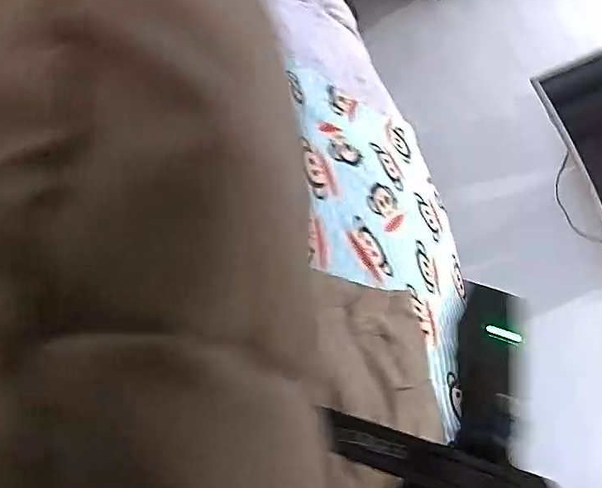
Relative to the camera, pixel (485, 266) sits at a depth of 153.3cm.
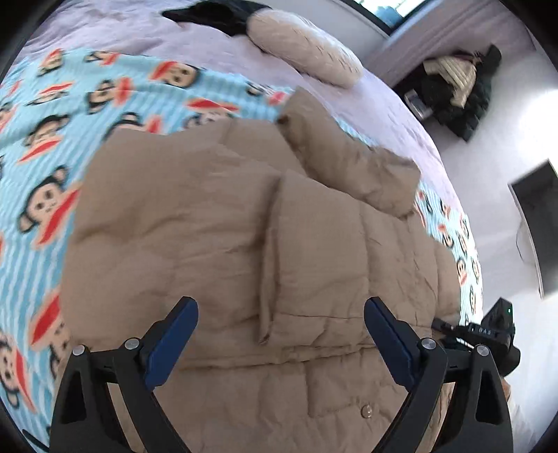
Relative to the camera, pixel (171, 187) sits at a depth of 13.8cm.
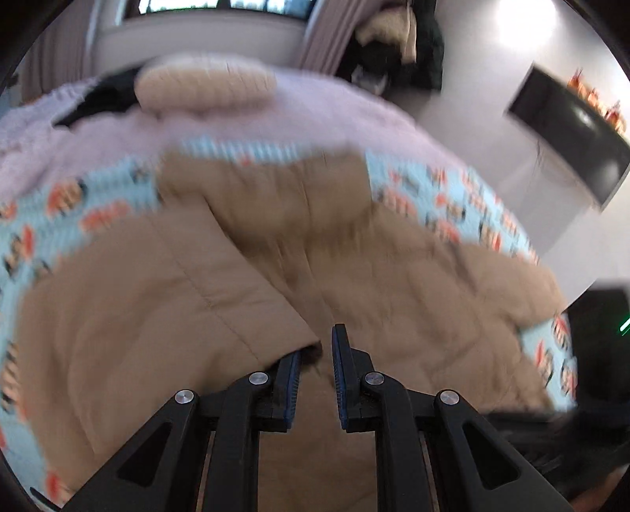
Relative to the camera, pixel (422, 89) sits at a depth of 127.0cm.
